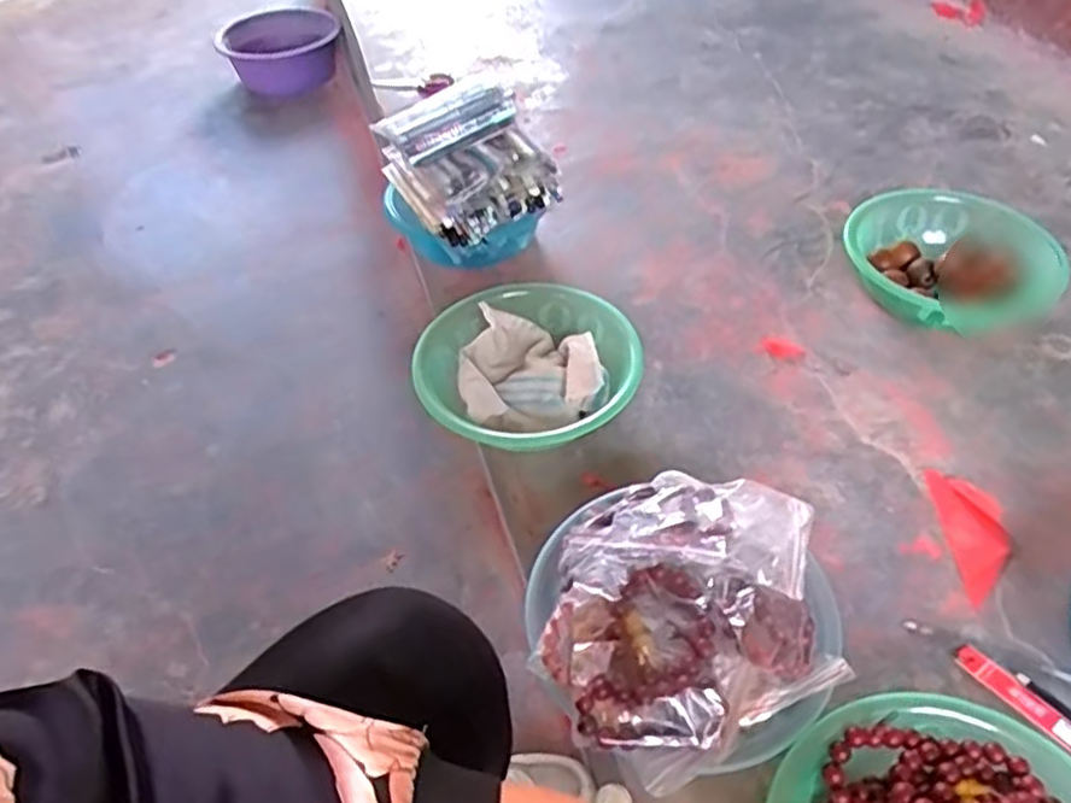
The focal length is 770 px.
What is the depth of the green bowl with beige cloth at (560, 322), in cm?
82.6
